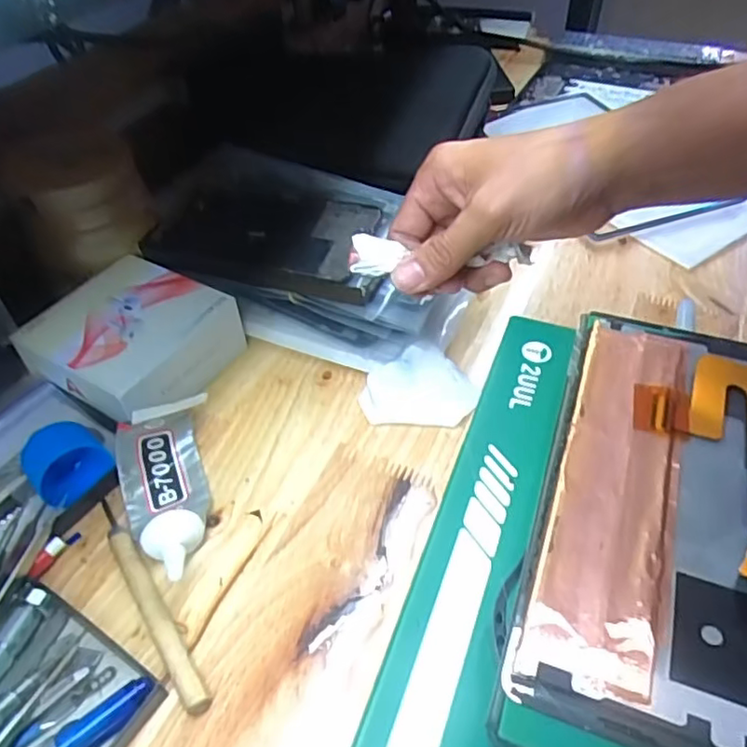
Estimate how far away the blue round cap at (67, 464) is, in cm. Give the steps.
Endpoints: (33, 488), (98, 434)
Actual size ≈ 4.7 cm
Apparent size = √((98 − 33)² + (488 − 434)²) = 85 px
Focal length ≈ 620 px
Distance from the camera = focal length × actual size / apparent size = 620 × 4.7 / 85 = 34.3 cm
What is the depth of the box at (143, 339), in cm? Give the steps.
Endpoints: (64, 391), (217, 290)
Actual size ≈ 11.8 cm
Apparent size = √((217 − 64)² + (391 − 290)²) = 183 px
Distance from the camera = focal length × actual size / apparent size = 620 × 11.8 / 183 = 40.0 cm
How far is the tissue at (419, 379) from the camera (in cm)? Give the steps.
Endpoints: (361, 392), (480, 392)
Actual size ≈ 7.5 cm
Apparent size = 480 − 361 = 119 px
Distance from the camera = focal length × actual size / apparent size = 620 × 7.5 / 119 = 39.1 cm
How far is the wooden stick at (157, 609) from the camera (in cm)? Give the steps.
Endpoints: (101, 500), (204, 711)
Actual size ≈ 11.6 cm
Apparent size = √((204 − 101)² + (711 − 500)²) = 235 px
Distance from the camera = focal length × actual size / apparent size = 620 × 11.6 / 235 = 30.6 cm
